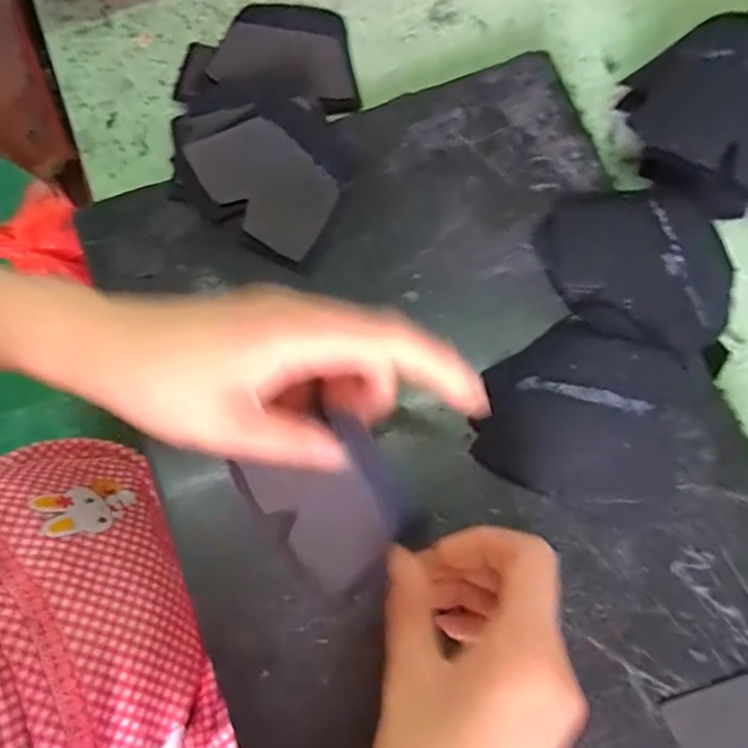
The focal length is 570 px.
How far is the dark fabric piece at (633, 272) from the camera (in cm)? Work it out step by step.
Edge pixels: (543, 267), (732, 267)
True size ≈ 10.3 cm
Size in pixels = 732 − 543 = 189 px
Depth = focal length × true size ÷ size in pixels = 570 × 10.3 ÷ 189 = 31.1 cm
